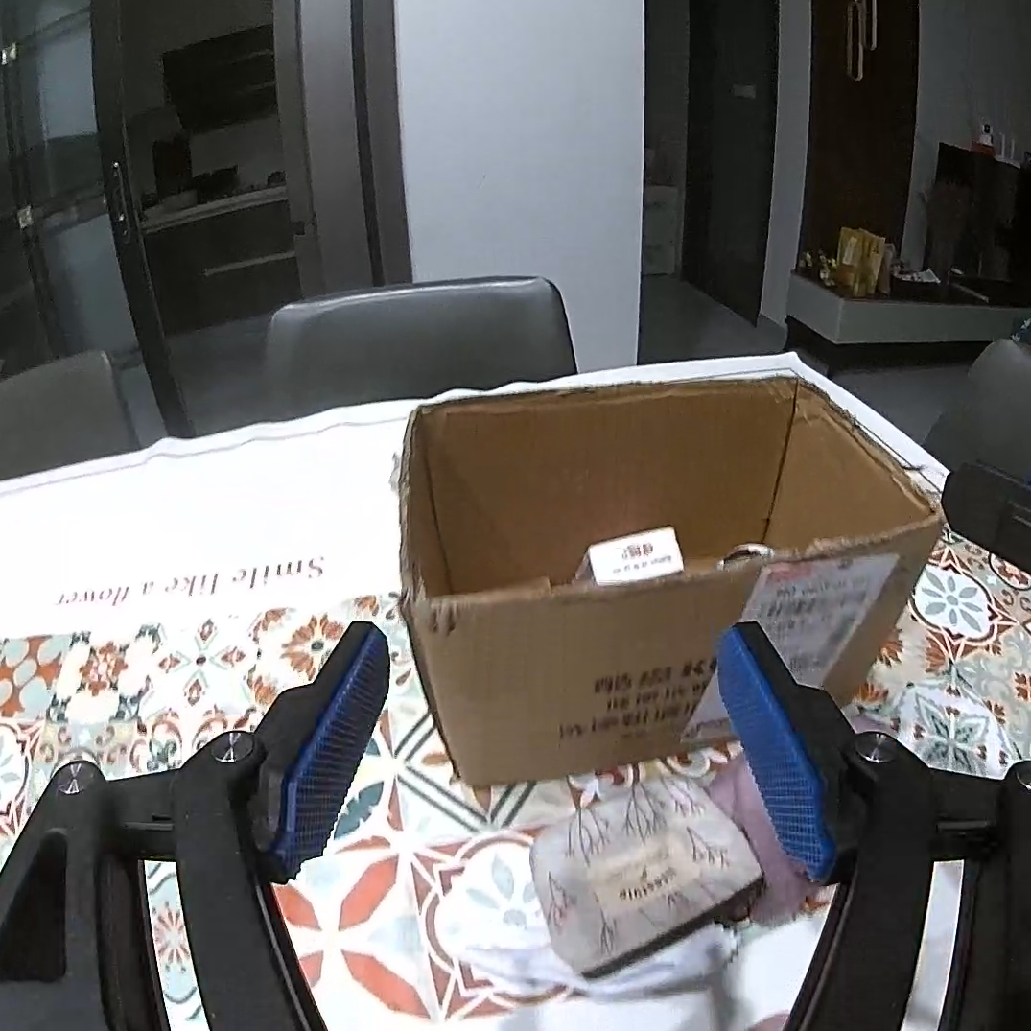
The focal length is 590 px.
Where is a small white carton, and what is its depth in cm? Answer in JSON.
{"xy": [637, 560], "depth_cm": 31.6}
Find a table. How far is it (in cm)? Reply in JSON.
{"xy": [80, 519], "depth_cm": 46.8}
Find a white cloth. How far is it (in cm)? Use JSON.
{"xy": [532, 958], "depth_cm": 20.2}
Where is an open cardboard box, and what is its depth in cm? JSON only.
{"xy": [655, 664], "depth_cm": 22.8}
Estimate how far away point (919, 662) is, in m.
0.329
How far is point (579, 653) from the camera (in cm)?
21.6
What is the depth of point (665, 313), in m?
3.014
